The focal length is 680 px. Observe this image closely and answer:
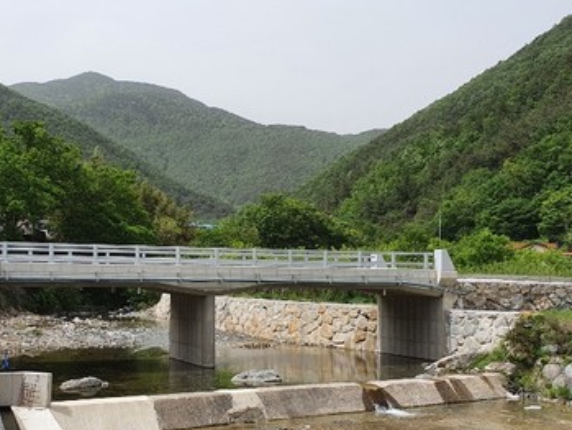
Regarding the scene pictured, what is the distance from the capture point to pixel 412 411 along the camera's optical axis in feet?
58.6

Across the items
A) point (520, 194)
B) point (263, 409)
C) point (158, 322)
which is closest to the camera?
point (263, 409)

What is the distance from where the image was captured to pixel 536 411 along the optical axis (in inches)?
732

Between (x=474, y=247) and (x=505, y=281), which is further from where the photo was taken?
(x=474, y=247)

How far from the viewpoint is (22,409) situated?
12.7m

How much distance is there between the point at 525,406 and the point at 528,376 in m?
2.67

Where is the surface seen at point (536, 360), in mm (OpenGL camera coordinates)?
(7975, -4675, -22179)

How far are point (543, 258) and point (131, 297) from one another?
30.3m

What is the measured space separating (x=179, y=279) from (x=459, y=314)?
42.4 ft

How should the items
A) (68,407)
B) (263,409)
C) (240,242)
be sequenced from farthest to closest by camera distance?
(240,242) > (263,409) > (68,407)

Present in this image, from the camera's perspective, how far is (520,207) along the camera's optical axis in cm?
6805

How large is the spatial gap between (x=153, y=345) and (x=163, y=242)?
30764 millimetres

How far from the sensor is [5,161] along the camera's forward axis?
43.4 m

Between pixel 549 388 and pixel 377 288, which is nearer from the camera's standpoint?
pixel 549 388

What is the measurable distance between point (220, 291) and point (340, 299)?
44.3ft

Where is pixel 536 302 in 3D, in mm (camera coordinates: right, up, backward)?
(11218, -4004, -31403)

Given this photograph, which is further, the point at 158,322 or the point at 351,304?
the point at 158,322

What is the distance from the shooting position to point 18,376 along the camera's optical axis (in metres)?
13.4

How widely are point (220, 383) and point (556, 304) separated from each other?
51.8 ft

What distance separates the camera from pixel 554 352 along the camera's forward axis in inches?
866

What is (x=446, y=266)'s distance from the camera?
31892 millimetres

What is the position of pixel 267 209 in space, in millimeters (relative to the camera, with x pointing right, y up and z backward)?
(-1680, 453, -60682)

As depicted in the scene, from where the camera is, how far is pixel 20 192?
4342 centimetres
